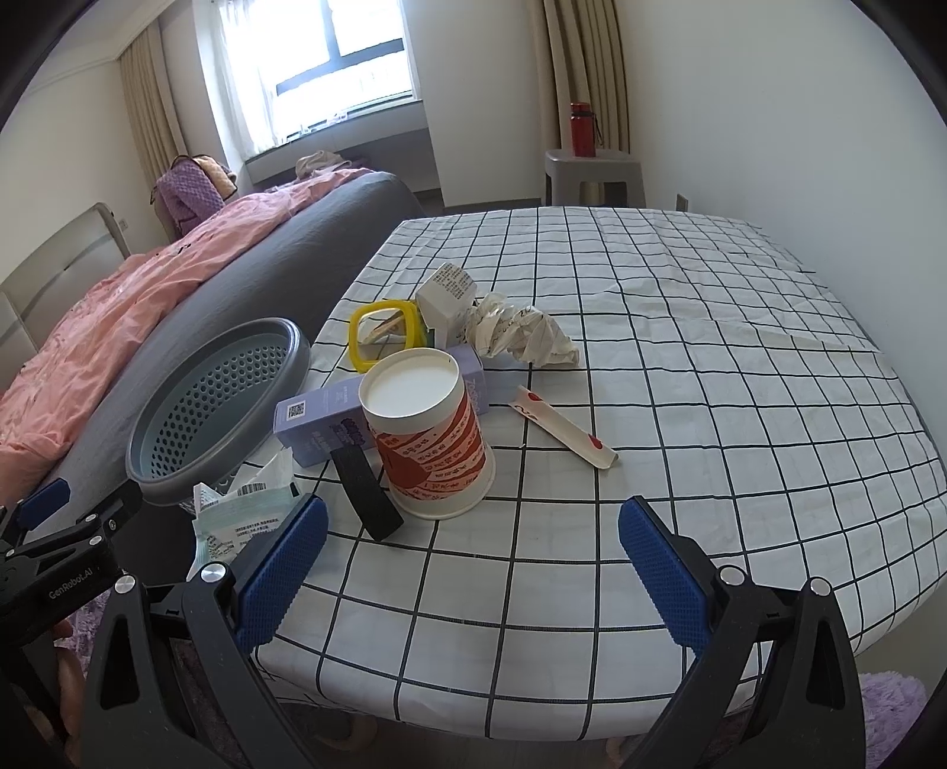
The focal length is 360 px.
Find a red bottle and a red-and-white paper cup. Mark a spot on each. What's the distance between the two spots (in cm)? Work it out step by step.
Red bottle: at (583, 118), depth ~ 82.8 cm
Red-and-white paper cup: at (438, 463), depth ~ 18.3 cm
Gap across the image ~ 94.2 cm
Depth gap = 82.8 - 18.3 = 64.5 cm
Straight-line distance = sqrt(gap across the image**2 + depth gap**2) = sqrt(94.2**2 + 64.5**2) = 114.2 cm
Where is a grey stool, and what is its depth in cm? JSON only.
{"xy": [613, 167], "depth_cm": 85.8}
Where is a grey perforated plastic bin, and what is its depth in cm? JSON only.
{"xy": [208, 414], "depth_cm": 42.1}
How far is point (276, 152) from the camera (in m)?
1.840
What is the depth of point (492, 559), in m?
0.186
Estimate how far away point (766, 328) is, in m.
0.285
